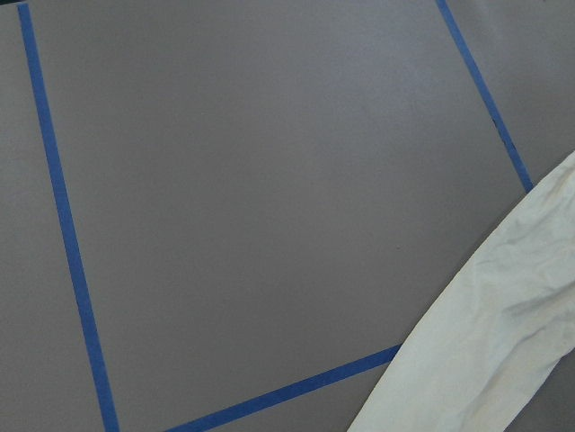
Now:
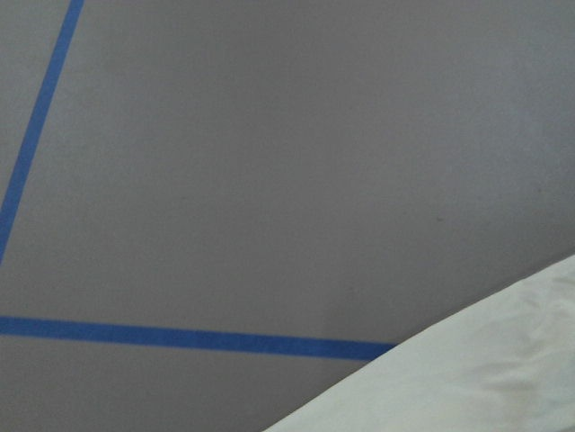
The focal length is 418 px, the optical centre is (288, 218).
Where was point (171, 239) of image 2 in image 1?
[229, 335]
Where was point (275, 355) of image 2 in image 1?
[331, 384]
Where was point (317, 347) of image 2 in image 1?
[355, 367]
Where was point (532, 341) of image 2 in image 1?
[475, 310]
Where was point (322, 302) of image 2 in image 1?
[346, 337]
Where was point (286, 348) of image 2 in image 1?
[336, 376]
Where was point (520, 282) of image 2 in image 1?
[458, 273]
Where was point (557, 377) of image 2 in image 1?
[495, 326]
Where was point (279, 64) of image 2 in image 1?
[246, 166]
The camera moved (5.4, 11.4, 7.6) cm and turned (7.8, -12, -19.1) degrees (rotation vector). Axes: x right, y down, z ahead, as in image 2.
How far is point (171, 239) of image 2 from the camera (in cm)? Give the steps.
Same point in image 1: (229, 335)
Lens distortion: small
Without the rotation = (229, 335) rotated by (-7.8, 12, 19.1) degrees = (269, 383)
Disparity in y = 383 − 239 = 144 px
Pixels from centre = 383 − 218 = 165 px
Depth = (focal length × move down − pixels from centre × move ahead) ÷ disparity = (418 × 11.4 − 165 × 7.6) ÷ 144 = (4765.2 − 1254) ÷ 144 = 3511.2 ÷ 144 = 24.4 cm
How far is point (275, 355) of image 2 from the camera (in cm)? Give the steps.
Same point in image 1: (331, 384)
Lens distortion: small
Without the rotation = (331, 384) rotated by (-7.8, 12, 19.1) degrees = (353, 481)
Disparity in y = 481 − 355 = 126 px
Pixels from centre = 481 − 218 = 263 px
Depth = (focal length × move down − pixels from centre × move ahead) ÷ disparity = (418 × 11.4 − 263 × 7.6) ÷ 126 = (4765.2 − 1998.8) ÷ 126 = 2766.4 ÷ 126 = 22.0 cm
